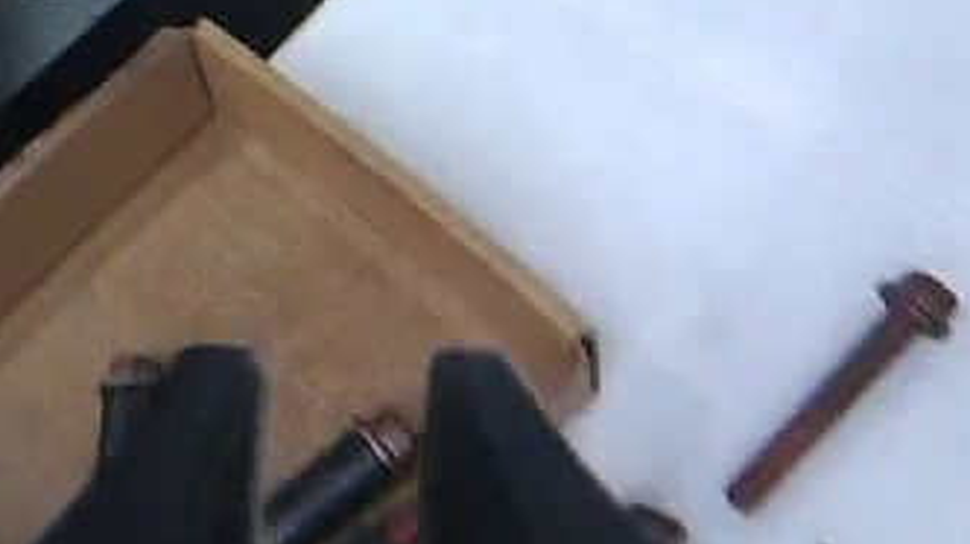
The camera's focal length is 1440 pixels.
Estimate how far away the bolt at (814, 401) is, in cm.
34.9
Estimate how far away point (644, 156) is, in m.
0.40
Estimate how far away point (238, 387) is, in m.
0.10
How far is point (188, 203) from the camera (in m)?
0.43
